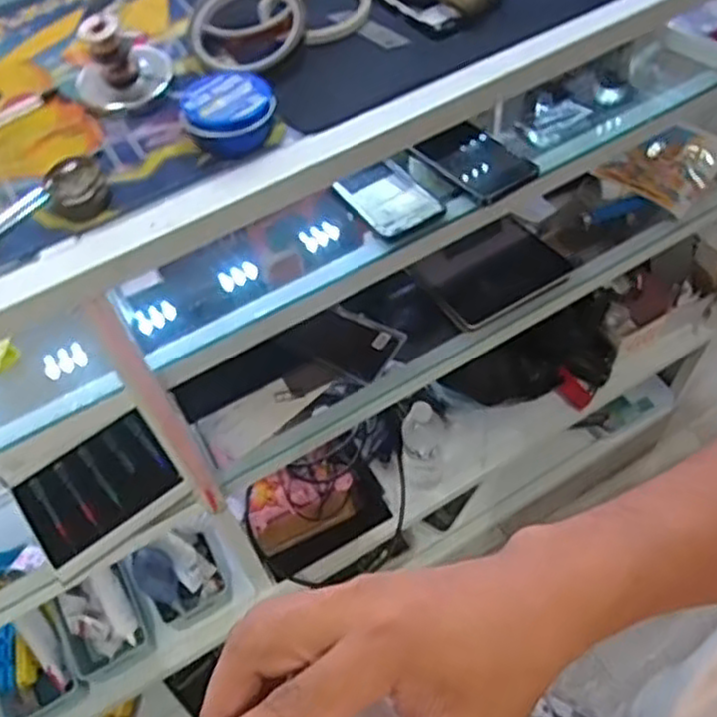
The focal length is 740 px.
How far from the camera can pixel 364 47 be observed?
1.875 ft

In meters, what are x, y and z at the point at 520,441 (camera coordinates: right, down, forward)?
(0.266, 0.137, 1.217)

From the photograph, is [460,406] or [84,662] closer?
[84,662]

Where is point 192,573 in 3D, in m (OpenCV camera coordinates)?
(-0.237, 0.307, 1.059)

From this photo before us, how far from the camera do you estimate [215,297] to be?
99.7cm

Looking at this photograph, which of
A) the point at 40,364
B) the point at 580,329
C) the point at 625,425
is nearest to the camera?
the point at 40,364

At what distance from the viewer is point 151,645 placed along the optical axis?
41.08 inches

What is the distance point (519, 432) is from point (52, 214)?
89.2 cm

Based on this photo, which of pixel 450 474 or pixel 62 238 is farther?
pixel 450 474

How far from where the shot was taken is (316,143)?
0.53 meters

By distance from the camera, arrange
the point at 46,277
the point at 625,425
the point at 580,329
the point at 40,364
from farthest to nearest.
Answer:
1. the point at 625,425
2. the point at 580,329
3. the point at 40,364
4. the point at 46,277

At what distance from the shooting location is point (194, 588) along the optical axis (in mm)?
1055

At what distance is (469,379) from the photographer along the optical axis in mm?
1194

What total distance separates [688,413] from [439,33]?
1.15m

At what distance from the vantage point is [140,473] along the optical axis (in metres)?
0.87

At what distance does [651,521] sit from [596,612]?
55mm

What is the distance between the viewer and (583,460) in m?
1.50

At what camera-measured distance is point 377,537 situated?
1.16m

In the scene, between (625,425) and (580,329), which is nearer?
(580,329)

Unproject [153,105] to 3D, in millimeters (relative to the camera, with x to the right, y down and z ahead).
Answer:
(-149, -184, 541)

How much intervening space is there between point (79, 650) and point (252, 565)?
0.850 ft

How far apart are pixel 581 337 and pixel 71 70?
0.88 meters

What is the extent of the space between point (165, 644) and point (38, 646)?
0.550 ft
